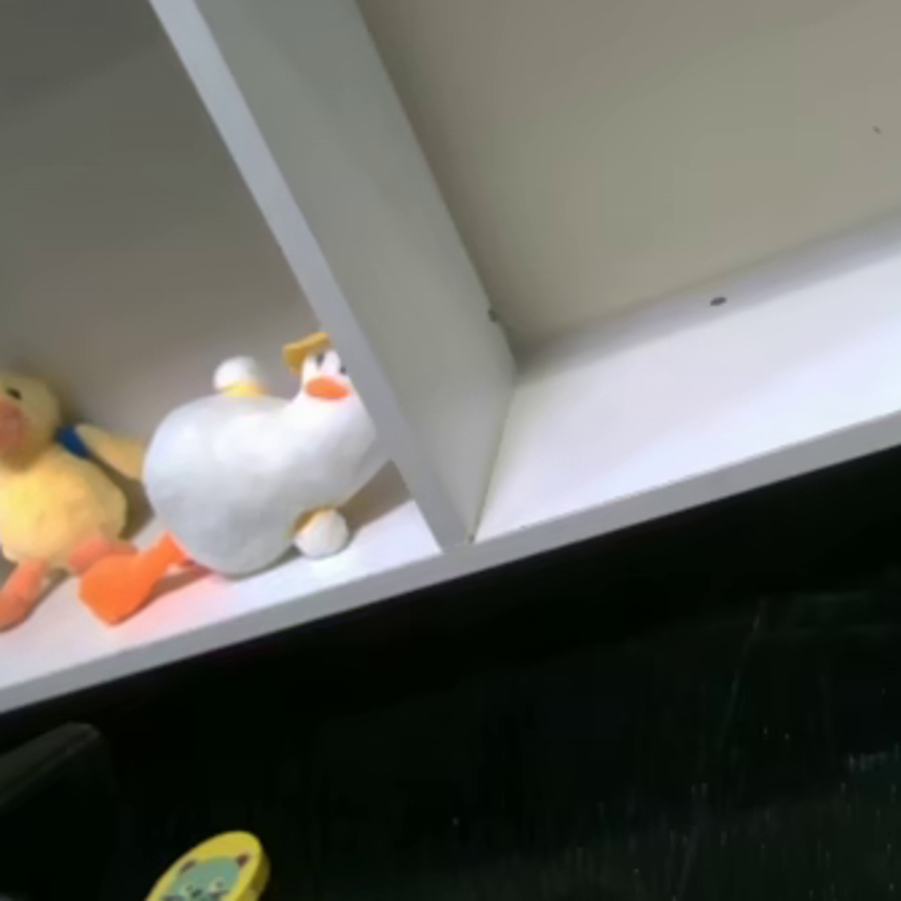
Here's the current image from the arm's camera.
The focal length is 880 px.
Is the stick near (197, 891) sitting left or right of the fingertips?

Left

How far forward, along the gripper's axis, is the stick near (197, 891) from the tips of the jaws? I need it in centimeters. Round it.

15 centimeters

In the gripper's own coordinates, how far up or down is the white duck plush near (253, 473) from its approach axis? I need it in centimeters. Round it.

9 centimeters down

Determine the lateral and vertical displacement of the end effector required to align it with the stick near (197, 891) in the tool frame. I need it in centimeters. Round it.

13 centimeters left and 23 centimeters down

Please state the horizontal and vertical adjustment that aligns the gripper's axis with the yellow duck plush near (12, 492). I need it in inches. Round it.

11 inches left and 6 inches down

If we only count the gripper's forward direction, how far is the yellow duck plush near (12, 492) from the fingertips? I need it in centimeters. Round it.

32 centimeters

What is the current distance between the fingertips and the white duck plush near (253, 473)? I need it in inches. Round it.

11 inches

